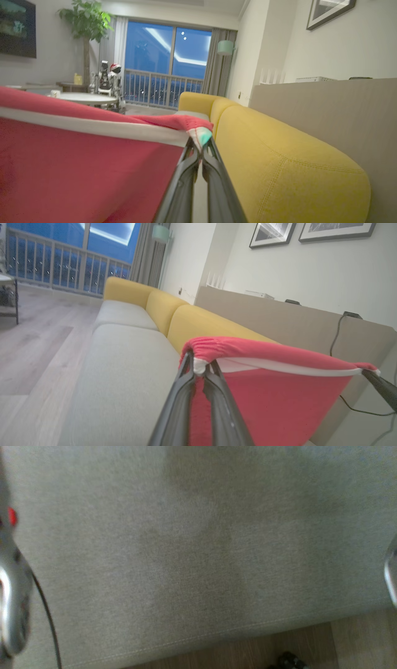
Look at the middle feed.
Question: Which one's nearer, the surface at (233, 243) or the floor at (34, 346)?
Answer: Looks like the floor at (34, 346).

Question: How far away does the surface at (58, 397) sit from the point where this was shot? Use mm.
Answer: Roughly 841 mm from the viewpoint.

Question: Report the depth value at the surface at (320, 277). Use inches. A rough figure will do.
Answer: Around 37 in.

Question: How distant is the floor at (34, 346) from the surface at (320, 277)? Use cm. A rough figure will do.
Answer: Somewhere around 221 cm.

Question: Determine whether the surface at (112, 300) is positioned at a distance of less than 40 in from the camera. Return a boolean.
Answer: false

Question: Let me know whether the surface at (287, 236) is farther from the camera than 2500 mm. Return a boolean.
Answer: false

